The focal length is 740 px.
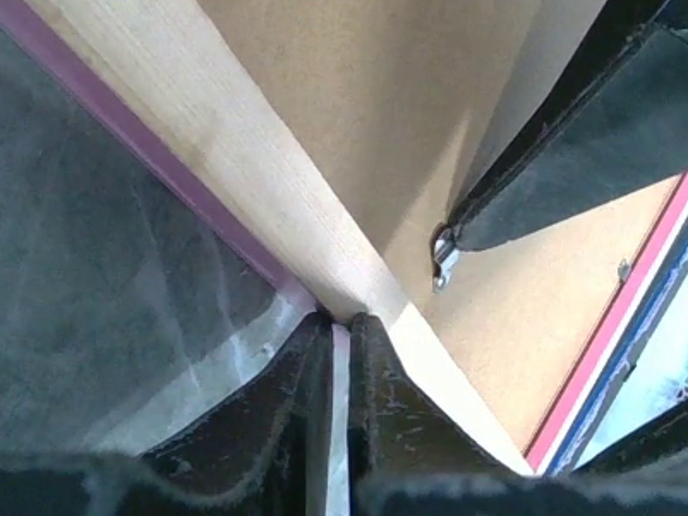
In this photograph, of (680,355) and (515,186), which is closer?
(515,186)

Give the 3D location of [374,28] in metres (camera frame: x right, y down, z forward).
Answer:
(0.006, -0.042, 0.133)

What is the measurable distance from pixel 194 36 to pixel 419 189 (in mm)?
83

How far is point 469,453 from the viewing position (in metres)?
0.080

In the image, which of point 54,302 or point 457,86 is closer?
point 54,302

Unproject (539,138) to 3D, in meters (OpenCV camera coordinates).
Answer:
(0.043, -0.027, 0.161)

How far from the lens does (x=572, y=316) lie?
1.024ft

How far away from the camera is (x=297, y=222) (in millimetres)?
118

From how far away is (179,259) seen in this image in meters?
0.130

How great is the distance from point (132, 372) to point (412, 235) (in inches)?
2.87

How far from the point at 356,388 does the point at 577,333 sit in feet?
0.814

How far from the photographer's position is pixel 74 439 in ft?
0.421

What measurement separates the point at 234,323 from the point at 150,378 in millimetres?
20

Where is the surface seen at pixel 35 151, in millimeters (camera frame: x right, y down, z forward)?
(-41, -14, 100)

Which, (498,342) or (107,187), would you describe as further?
(498,342)

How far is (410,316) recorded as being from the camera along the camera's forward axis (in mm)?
164

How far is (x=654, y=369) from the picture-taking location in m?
0.626

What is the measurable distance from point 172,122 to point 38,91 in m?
0.019

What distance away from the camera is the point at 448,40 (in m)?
0.153

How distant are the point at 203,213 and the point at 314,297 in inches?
0.98

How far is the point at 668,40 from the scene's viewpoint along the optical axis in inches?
5.75

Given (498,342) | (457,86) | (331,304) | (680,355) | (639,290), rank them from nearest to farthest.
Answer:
(331,304) < (457,86) < (498,342) < (639,290) < (680,355)

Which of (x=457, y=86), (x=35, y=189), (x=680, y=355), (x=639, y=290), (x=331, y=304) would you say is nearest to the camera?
(x=35, y=189)
